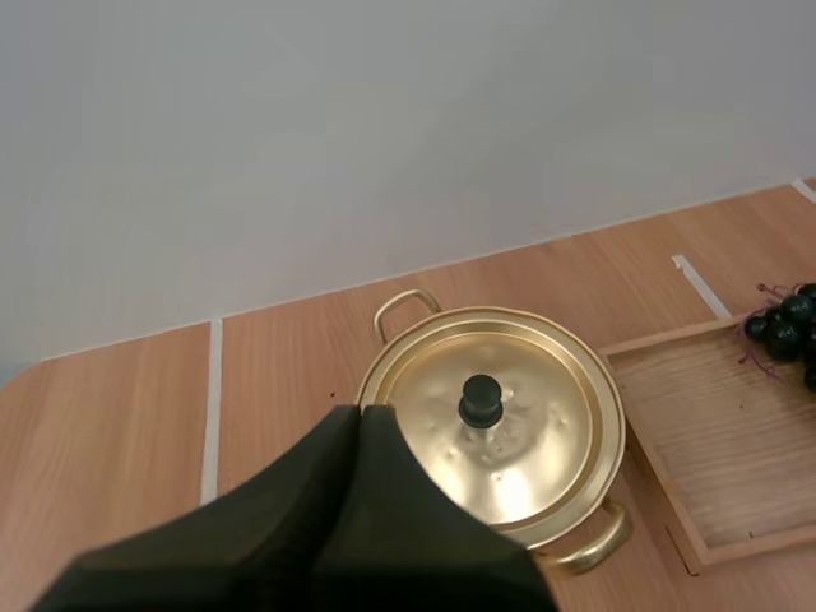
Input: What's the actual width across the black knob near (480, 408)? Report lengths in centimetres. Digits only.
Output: 2.3
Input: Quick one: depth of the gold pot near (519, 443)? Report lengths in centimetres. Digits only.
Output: 30.0
